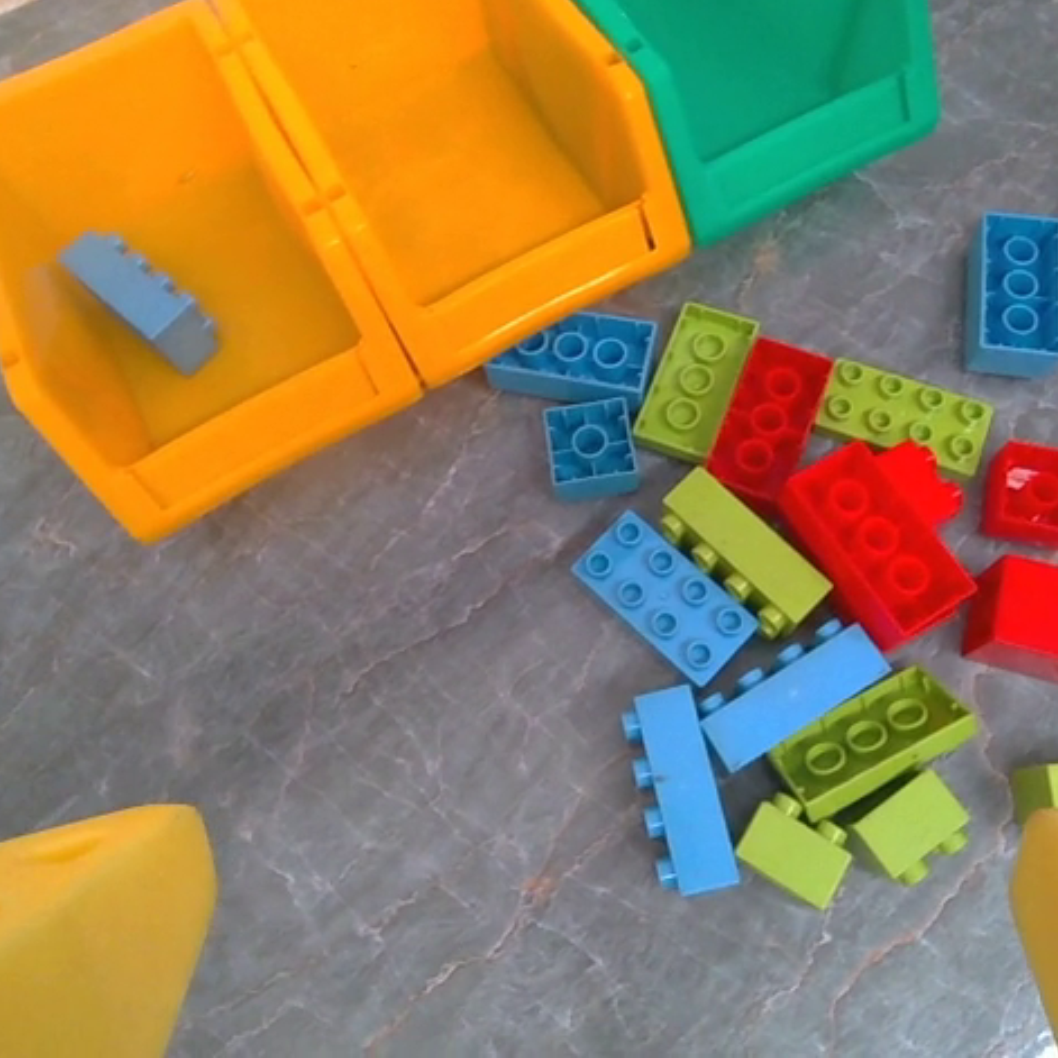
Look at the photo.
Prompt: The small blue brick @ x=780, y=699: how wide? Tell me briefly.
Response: 0.8 in wide.

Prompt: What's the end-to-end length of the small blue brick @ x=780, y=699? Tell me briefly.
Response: 2.5 in.

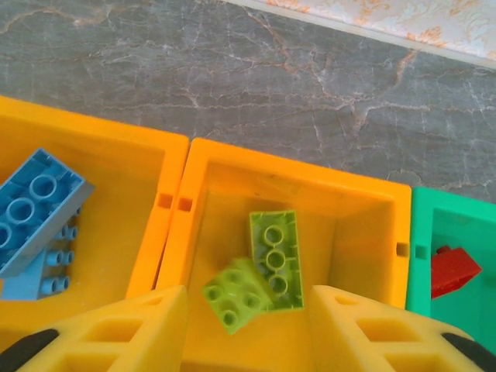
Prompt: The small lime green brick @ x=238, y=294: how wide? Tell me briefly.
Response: 1.4 in wide.

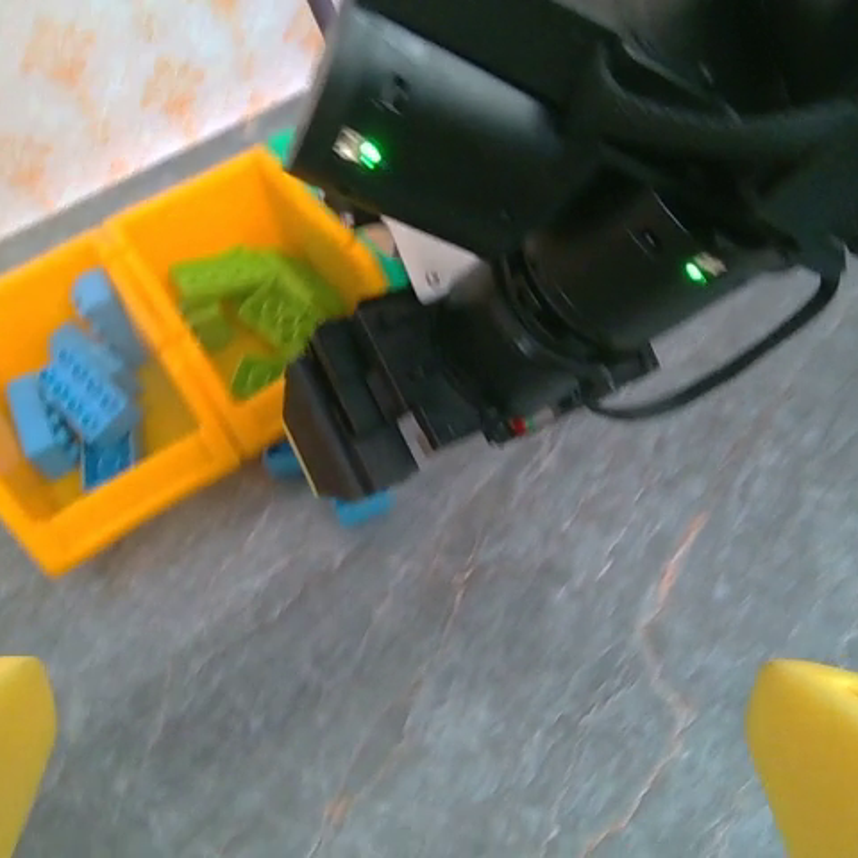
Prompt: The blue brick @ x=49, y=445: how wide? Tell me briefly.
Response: 1.0 in wide.

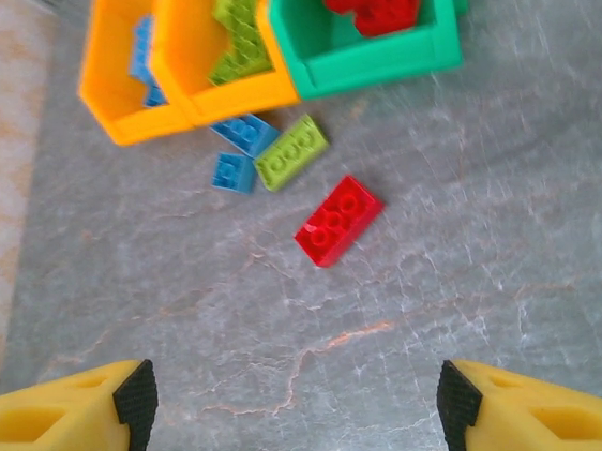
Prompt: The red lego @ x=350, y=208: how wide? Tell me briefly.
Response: 1.4 in wide.

